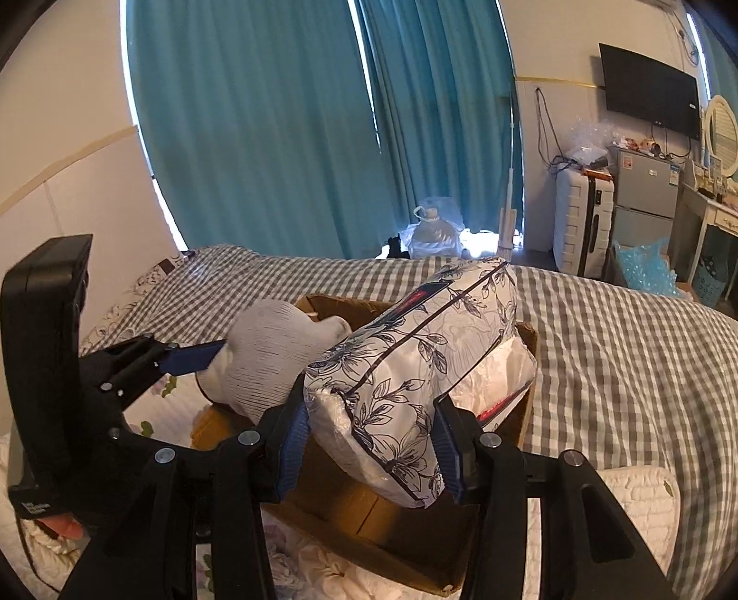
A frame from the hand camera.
So which is further, the spot at 463,65 or the spot at 426,476? Reply in plain English. The spot at 463,65.
Where in the image do you see the white suitcase, and how far from the camera (in m)? 581,221, 1.1 metres
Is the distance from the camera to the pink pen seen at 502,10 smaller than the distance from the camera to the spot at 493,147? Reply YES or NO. I can't see the pink pen here.
